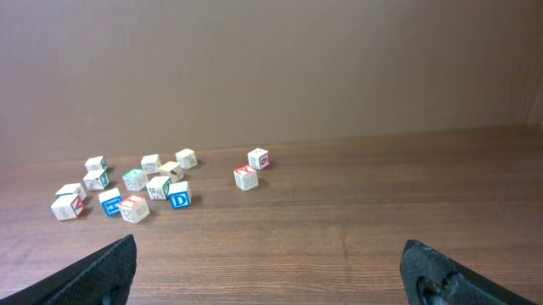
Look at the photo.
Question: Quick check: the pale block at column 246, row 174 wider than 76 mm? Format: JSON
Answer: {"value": false}

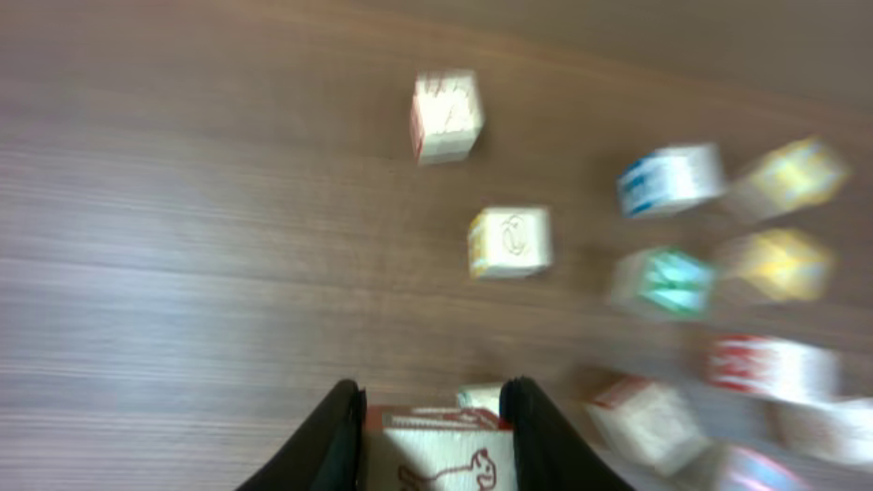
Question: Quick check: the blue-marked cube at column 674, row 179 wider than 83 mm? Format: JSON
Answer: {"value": false}

